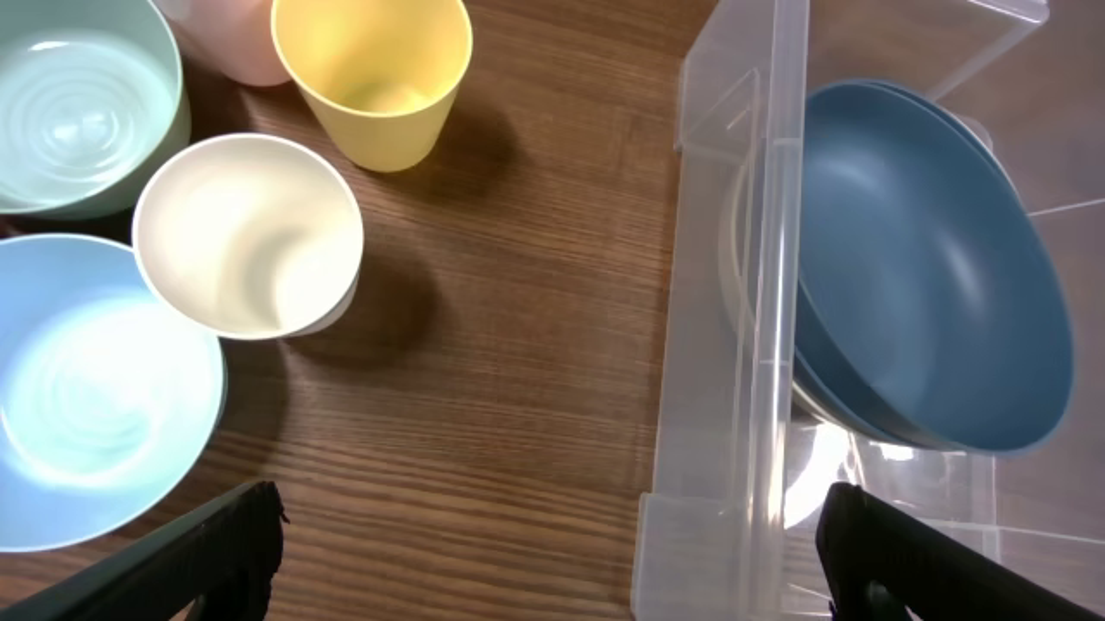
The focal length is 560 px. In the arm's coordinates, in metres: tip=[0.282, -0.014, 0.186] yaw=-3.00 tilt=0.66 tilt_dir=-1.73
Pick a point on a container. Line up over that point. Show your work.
Container: pixel (753, 459)
Where the gripper would land: (461, 441)
Error right in the picture ≈ 0.083 m
Error up in the picture ≈ 0.001 m
Picture right, in the arm's axes = (cos(yaw), sin(yaw)) = (cos(-3.00), sin(-3.00)) = (-0.990, -0.141)
Picture up, in the arm's axes = (-sin(yaw), cos(yaw)) = (0.141, -0.990)
Move = error right · picture right + error up · picture up = 0.083 · (-0.990, -0.141) + 0.001 · (0.141, -0.990) = (-0.082, -0.013) m
Goal = tip + move = (0.282, -0.014) + (-0.082, -0.013) = (0.200, -0.027) m
Distance to move = √((-0.082)² + (-0.013)²) = 0.083 m
Lined up already (within 0.02 m)? 0.083 ≥ 0.02, so no
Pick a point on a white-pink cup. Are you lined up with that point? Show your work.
White-pink cup: pixel (220, 26)
Where the gripper would land: (461, 441)
Error right in the picture ≈ -0.111 m
Error up in the picture ≈ 0.173 m
Picture right, in the arm's axes = (cos(yaw), sin(yaw)) = (cos(-3.00), sin(-3.00)) = (-0.990, -0.141)
Picture up, in the arm's axes = (-sin(yaw), cos(yaw)) = (0.141, -0.990)
Move = error right · picture right + error up · picture up = -0.111 · (-0.990, -0.141) + 0.173 · (0.141, -0.990) = (0.134, -0.156) m
Goal = tip + move = (0.282, -0.014) + (0.134, -0.156) = (0.416, -0.170) m
Distance to move = √(0.134² + (-0.156)²) = 0.206 m
Lined up (within 0.02 m)? 0.206 ≥ 0.02, so no
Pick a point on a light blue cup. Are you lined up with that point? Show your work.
Light blue cup: pixel (113, 373)
Where the gripper would land: (461, 441)
Error right in the picture ≈ -0.159 m
Error up in the picture ≈ 0.031 m
Picture right, in the arm's axes = (cos(yaw), sin(yaw)) = (cos(-3.00), sin(-3.00)) = (-0.990, -0.141)
Picture up, in the arm's axes = (-sin(yaw), cos(yaw)) = (0.141, -0.990)
Move = error right · picture right + error up · picture up = -0.159 · (-0.990, -0.141) + 0.031 · (0.141, -0.990) = (0.162, -0.008) m
Goal = tip + move = (0.282, -0.014) + (0.162, -0.008) = (0.444, -0.022) m
Distance to move = √(0.162² + (-0.008)²) = 0.162 m
Lined up (within 0.02 m)? 0.162 ≥ 0.02, so no
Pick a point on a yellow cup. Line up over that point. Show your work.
Yellow cup: pixel (373, 52)
Where the gripper would land: (461, 441)
Error right in the picture ≈ -0.053 m
Error up in the picture ≈ 0.193 m
Picture right, in the arm's axes = (cos(yaw), sin(yaw)) = (cos(-3.00), sin(-3.00)) = (-0.990, -0.141)
Picture up, in the arm's axes = (-sin(yaw), cos(yaw)) = (0.141, -0.990)
Move = error right · picture right + error up · picture up = -0.053 · (-0.990, -0.141) + 0.193 · (0.141, -0.990) = (0.080, -0.184) m
Goal = tip + move = (0.282, -0.014) + (0.080, -0.184) = (0.362, -0.198) m
Distance to move = √(0.080² + (-0.184)²) = 0.201 m
Lined up already (within 0.02 m)? 0.201 ≥ 0.02, so no
